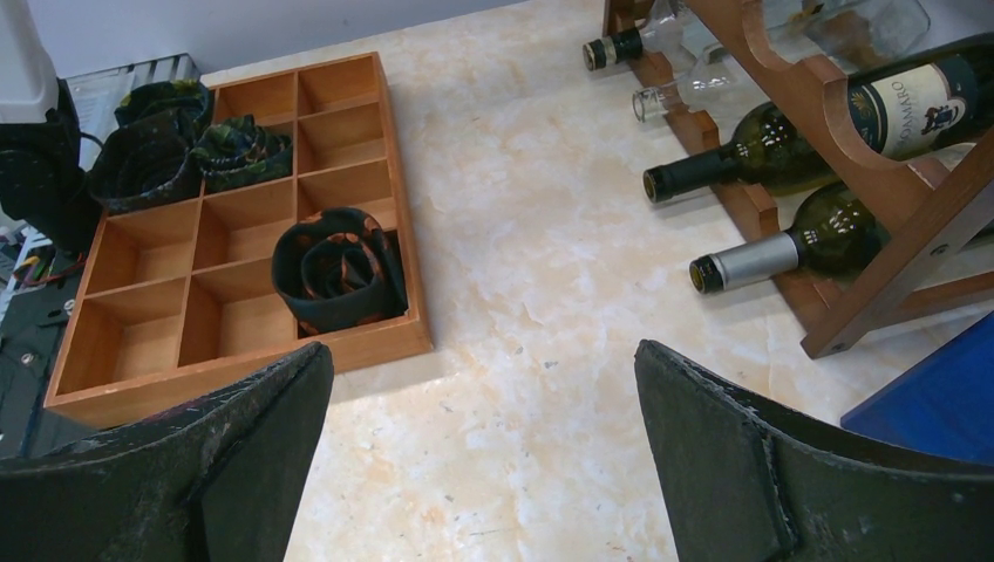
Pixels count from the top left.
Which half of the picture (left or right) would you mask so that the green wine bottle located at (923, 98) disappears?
right
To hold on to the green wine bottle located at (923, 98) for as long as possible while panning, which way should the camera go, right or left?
right
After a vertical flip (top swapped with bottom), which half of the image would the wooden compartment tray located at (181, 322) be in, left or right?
left
